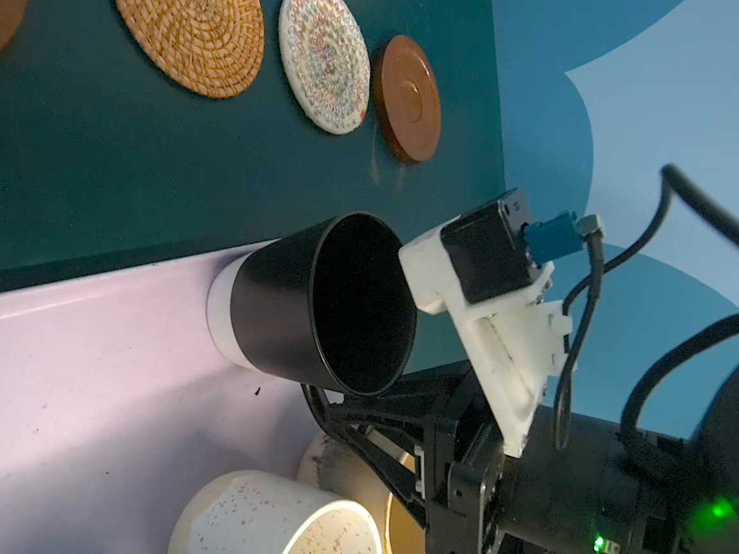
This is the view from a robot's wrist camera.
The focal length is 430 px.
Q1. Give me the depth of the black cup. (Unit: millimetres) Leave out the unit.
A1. 202

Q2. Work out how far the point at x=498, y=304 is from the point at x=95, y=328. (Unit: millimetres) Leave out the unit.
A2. 190

